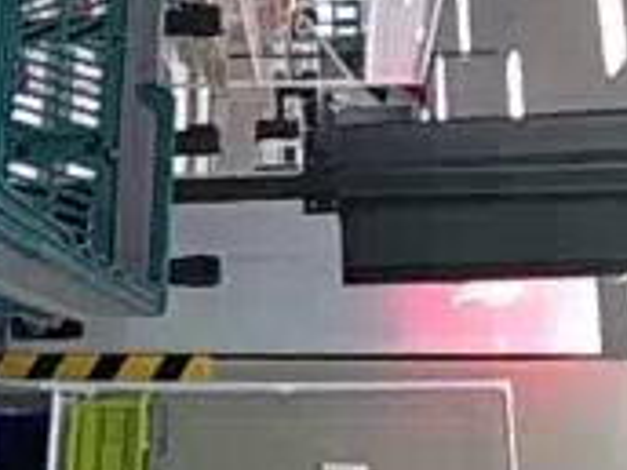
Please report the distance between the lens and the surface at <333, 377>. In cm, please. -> 223.4 cm
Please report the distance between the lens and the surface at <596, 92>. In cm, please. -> 469.8 cm
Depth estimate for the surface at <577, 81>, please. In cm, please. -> 502.1 cm
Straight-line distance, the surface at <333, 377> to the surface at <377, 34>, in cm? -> 97.8 cm
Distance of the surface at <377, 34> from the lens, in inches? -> 89.8 in
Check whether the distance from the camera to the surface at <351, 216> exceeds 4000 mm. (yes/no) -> No
